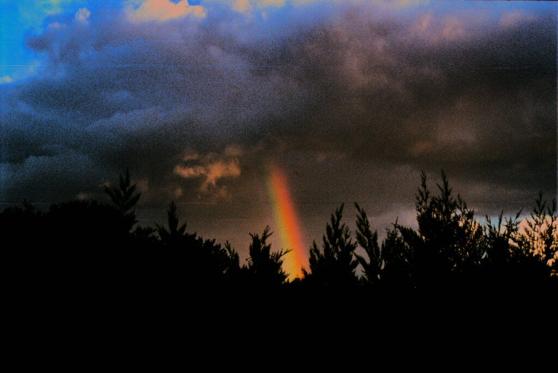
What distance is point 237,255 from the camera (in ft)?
24.1

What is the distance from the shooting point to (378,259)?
22.3ft

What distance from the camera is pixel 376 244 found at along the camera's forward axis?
693 cm

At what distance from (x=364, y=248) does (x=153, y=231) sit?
4303 millimetres

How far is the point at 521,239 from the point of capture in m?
12.0

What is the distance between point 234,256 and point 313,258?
1.76 metres

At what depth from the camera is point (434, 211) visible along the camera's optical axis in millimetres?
9617

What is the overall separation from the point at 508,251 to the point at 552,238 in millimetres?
4874

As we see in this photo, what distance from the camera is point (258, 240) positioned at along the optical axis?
705 centimetres

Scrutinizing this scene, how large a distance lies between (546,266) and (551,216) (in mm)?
3654

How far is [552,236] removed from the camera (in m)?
11.6

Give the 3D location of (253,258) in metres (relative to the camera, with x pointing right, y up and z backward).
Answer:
(-0.53, -1.50, -6.69)

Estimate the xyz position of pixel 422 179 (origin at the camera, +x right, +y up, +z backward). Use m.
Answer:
(4.41, 0.22, -9.91)

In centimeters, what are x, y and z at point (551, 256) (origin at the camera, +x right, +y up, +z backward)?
(953, -244, -1127)

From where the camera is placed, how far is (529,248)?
11.8m

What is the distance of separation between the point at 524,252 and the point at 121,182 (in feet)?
40.3

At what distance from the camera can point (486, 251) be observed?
909cm
